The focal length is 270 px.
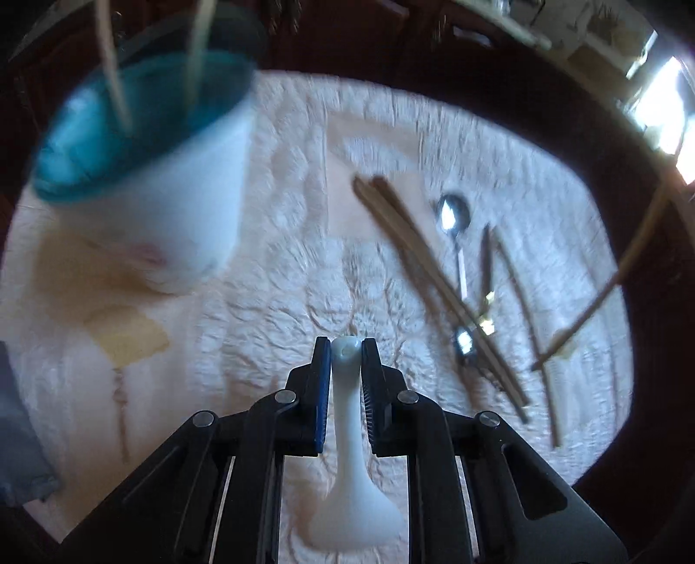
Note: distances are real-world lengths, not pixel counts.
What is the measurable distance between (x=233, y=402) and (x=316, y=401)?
84mm

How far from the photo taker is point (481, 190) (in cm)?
26.2

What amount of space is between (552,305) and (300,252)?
10.49 inches

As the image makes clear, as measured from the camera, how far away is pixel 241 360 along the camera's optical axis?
0.145 meters

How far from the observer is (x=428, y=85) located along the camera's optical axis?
643 mm

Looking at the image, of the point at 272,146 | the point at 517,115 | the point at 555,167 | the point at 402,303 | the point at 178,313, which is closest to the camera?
the point at 178,313

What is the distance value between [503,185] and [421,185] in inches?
4.95

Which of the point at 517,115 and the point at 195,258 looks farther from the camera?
the point at 517,115

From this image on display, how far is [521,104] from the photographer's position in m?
0.613

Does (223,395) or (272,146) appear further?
(272,146)

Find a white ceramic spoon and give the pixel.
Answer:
(353,486)

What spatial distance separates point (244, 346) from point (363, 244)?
0.112 metres

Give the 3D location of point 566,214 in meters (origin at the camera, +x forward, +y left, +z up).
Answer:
(0.292, -0.338, 0.107)

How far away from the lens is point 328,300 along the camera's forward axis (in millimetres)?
174

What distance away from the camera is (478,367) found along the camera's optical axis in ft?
0.586

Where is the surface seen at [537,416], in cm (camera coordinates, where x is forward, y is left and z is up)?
(16.9, -17.1, -11.8)

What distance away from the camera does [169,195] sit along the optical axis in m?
0.076

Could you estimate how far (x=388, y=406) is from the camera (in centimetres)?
7.4
